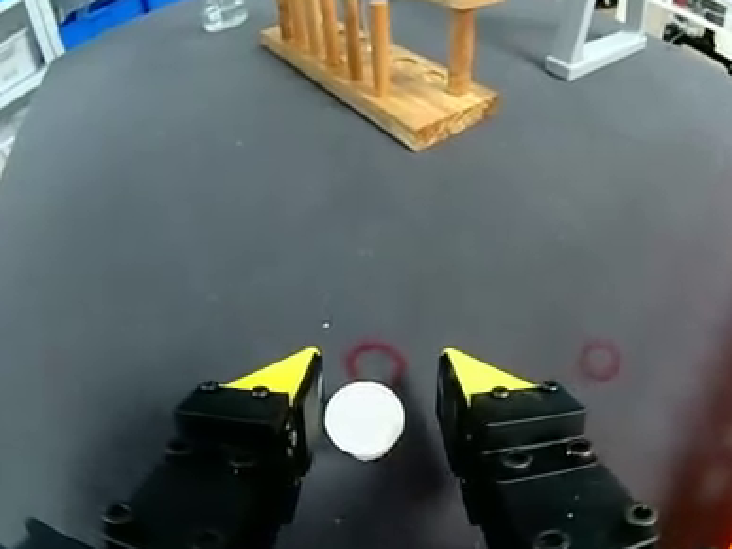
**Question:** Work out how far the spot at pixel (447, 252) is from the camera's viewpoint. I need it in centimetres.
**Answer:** The depth is 16.9 centimetres.

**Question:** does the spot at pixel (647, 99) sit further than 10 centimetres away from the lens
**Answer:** yes

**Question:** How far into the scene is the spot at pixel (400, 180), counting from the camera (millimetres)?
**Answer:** That's 198 millimetres.

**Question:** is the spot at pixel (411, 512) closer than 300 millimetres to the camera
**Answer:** yes

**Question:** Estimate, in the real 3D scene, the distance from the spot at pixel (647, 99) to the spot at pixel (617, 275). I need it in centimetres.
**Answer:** Roughly 19.1 centimetres.

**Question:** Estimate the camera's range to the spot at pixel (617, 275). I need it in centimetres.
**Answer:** Roughly 15.0 centimetres from the viewpoint.

